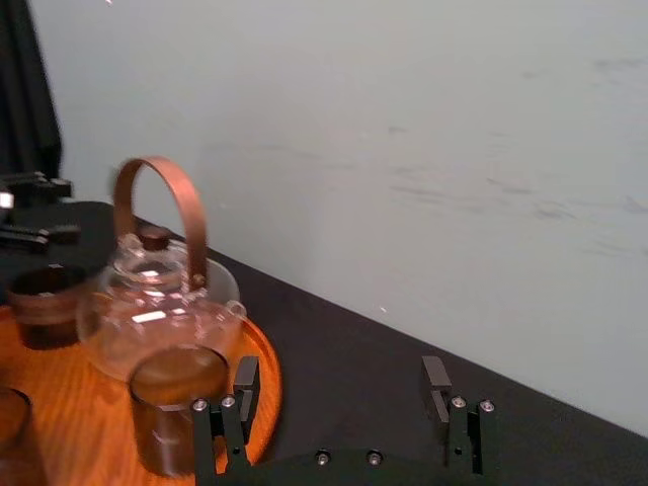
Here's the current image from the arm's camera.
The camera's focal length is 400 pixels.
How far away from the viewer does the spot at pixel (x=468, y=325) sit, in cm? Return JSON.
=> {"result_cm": 42.9}
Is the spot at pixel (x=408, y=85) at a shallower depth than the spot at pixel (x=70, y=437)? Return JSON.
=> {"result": false}
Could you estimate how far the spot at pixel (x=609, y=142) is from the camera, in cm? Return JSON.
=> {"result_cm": 32.2}
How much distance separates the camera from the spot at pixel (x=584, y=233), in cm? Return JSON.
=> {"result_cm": 34.7}
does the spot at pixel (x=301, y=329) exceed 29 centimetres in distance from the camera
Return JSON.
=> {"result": true}
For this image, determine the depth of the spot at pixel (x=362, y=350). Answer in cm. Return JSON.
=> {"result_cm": 43.0}
